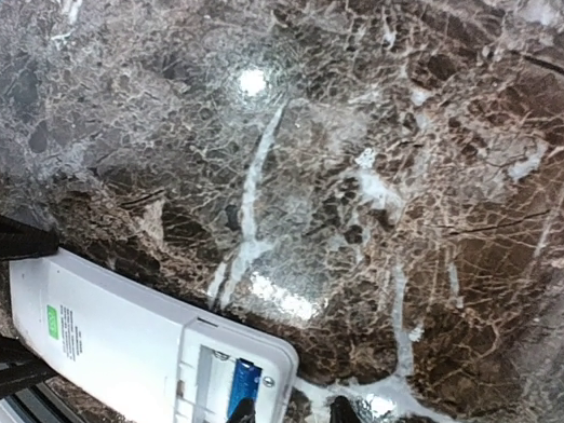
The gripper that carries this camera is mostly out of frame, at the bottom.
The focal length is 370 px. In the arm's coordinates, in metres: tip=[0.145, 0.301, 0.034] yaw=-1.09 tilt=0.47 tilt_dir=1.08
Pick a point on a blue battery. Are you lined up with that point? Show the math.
Blue battery: pixel (247, 374)
Where the gripper would land: (312, 375)
Error right in the picture ≈ -0.018 m
Error up in the picture ≈ 0.004 m
Picture right, in the arm's axes = (cos(yaw), sin(yaw)) = (cos(-1.09), sin(-1.09)) = (0.462, -0.887)
Picture up, in the arm's axes = (-sin(yaw), cos(yaw)) = (0.887, 0.462)
Move = error right × picture right + error up × picture up = -0.018 × (0.462, -0.887) + 0.004 × (0.887, 0.462) = (-0.005, 0.018) m
New position = tip + move = (0.145, 0.301) + (-0.005, 0.018) = (0.140, 0.319) m
Length of the move = √((-0.005)² + 0.018²) = 0.019 m
Lined up (within 0.02 m)? 0.019 < 0.02, so yes
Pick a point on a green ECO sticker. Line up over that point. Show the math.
Green ECO sticker: pixel (53, 321)
Where the gripper would land: (312, 375)
Error right in the picture ≈ -0.106 m
Error up in the picture ≈ 0.010 m
Picture right, in the arm's axes = (cos(yaw), sin(yaw)) = (cos(-1.09), sin(-1.09)) = (0.462, -0.887)
Picture up, in the arm's axes = (-sin(yaw), cos(yaw)) = (0.887, 0.462)
Move = error right × picture right + error up × picture up = -0.106 × (0.462, -0.887) + 0.010 × (0.887, 0.462) = (-0.040, 0.099) m
New position = tip + move = (0.145, 0.301) + (-0.040, 0.099) = (0.105, 0.400) m
Length of the move = √((-0.040)² + 0.099²) = 0.107 m
Lined up before the move (within 0.02 m)? 0.107 ≥ 0.02, so no
